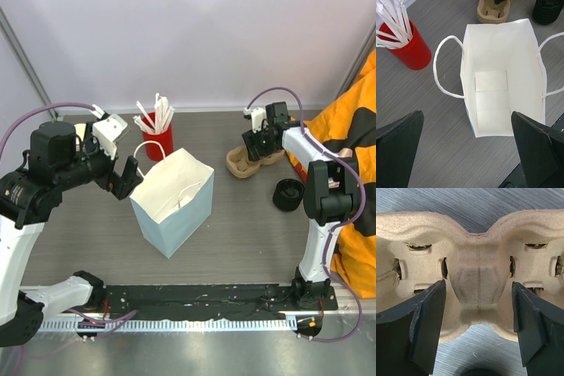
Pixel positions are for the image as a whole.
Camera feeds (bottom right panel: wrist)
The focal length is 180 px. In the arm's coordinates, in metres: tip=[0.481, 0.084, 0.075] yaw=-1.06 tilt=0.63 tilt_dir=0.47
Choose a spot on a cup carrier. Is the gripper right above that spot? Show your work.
Cup carrier: at (478, 262)
Going straight down, the gripper lands at: (478, 286)
Error right in the image ~ -0.001 m
Error up in the image ~ 0.026 m
Image right, in the arm's axes = (cos(yaw), sin(yaw)) = (cos(-1.06), sin(-1.06)) = (0.489, -0.872)
Image up, in the arm's axes = (-sin(yaw), cos(yaw)) = (0.872, 0.489)
Move = error right * image right + error up * image up = -0.001 * (0.489, -0.872) + 0.026 * (0.872, 0.489) = (0.022, 0.014) m
New position = tip + move = (0.481, 0.084) + (0.022, 0.014) = (0.503, 0.098) m
Distance to move = sqrt(0.022**2 + 0.014**2) = 0.026 m
Lined up (within 0.02 m)? 0.026 >= 0.02, so no
